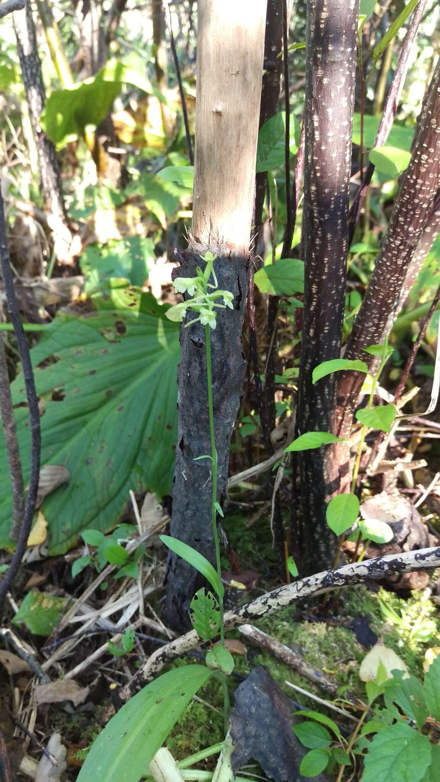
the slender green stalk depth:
0.301 m
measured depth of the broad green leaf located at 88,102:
0.754 m
